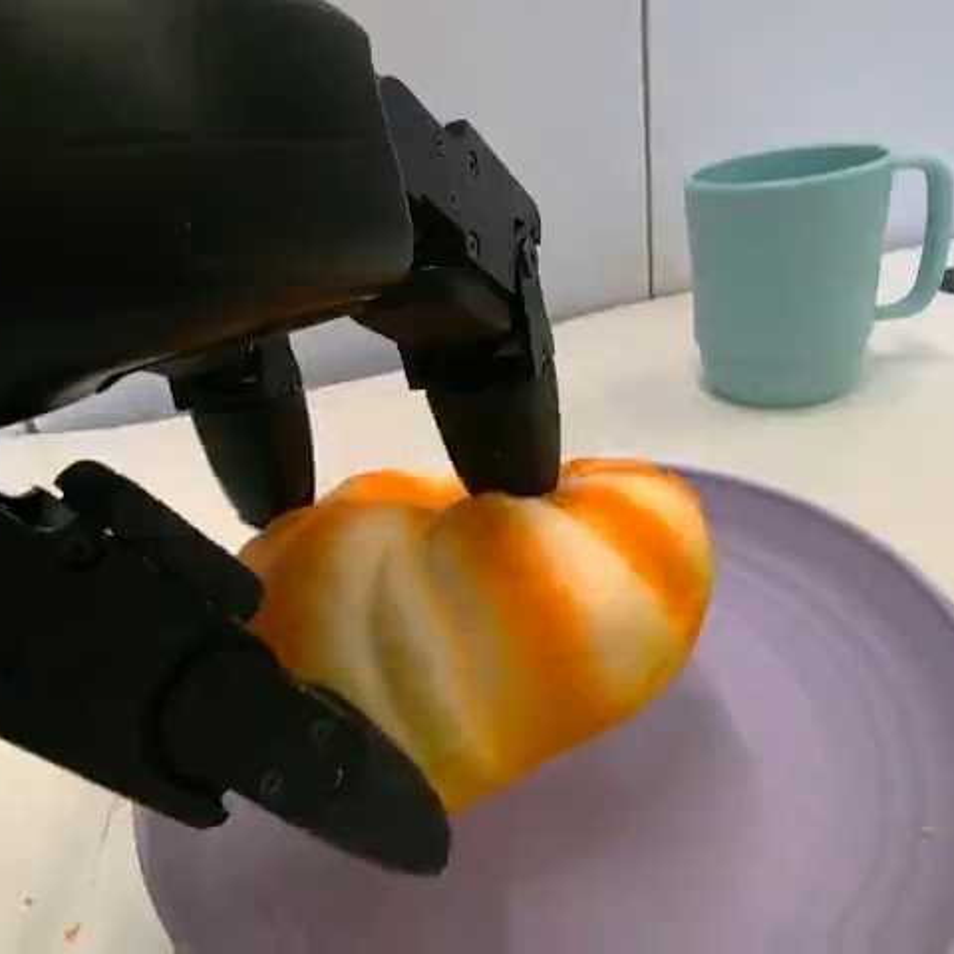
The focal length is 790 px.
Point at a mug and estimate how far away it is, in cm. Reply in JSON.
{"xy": [786, 227], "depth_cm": 32.6}
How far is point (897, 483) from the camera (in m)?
0.30
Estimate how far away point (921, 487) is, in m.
0.29
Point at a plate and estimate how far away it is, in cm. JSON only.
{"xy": [817, 794], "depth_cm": 18.2}
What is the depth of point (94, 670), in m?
0.09
